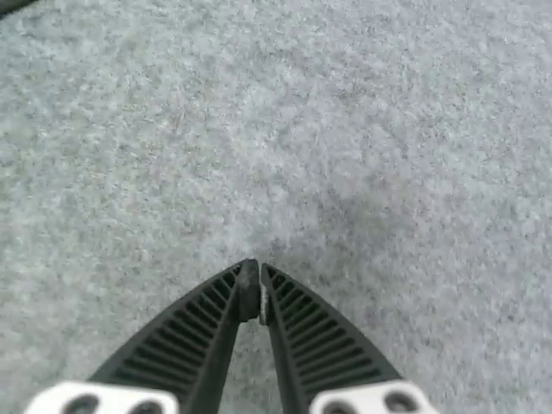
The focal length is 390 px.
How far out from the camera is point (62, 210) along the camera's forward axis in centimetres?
15.4

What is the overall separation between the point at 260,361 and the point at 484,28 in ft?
0.888

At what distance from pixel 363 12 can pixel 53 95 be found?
181 mm

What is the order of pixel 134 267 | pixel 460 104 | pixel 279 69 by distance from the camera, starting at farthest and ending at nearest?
pixel 460 104
pixel 279 69
pixel 134 267

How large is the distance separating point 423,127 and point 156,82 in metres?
0.149

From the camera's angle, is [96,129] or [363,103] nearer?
[96,129]

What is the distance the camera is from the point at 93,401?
6.9 centimetres

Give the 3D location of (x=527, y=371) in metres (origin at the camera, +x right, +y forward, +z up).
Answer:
(0.125, 0.200, -0.085)

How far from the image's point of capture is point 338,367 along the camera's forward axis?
0.083m

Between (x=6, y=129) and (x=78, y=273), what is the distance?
0.216 feet

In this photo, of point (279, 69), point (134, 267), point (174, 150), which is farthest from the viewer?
point (279, 69)

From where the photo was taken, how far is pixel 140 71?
7.19 inches

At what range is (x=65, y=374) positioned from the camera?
138mm

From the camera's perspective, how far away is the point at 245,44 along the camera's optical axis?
0.679 feet

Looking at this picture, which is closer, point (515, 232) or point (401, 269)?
point (401, 269)

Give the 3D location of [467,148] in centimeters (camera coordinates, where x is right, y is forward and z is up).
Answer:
(11.0, 23.5, 3.5)

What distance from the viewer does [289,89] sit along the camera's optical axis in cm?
20.7

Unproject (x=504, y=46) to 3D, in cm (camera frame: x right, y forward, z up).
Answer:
(15.8, 27.9, 11.5)

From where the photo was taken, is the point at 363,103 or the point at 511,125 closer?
the point at 363,103

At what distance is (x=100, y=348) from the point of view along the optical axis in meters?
0.144

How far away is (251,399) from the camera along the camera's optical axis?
0.154m

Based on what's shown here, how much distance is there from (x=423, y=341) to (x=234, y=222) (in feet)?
0.350

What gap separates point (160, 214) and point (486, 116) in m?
0.208
